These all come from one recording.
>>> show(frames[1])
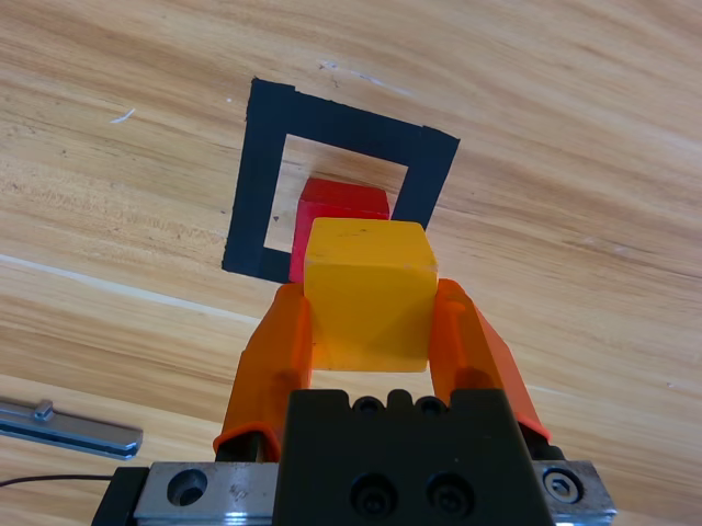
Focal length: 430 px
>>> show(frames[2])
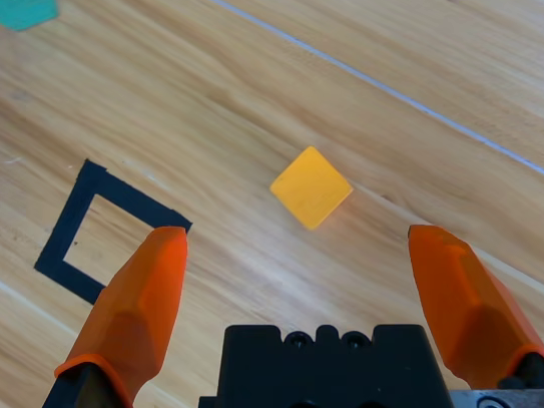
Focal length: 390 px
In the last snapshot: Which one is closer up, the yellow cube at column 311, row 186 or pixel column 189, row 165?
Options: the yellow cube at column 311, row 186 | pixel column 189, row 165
the yellow cube at column 311, row 186
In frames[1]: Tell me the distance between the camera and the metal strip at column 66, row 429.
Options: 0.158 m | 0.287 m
0.287 m
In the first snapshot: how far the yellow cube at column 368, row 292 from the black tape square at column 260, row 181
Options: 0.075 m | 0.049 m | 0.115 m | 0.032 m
0.115 m
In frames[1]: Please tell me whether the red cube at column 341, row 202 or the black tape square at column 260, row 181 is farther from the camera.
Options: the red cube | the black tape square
the black tape square
